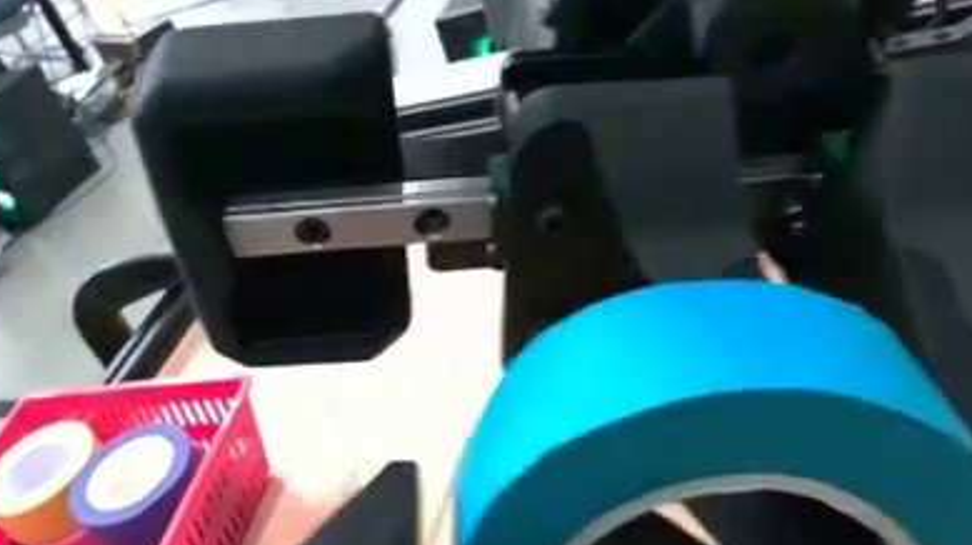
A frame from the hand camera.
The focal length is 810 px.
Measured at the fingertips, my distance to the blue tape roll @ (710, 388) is 0.047 m.
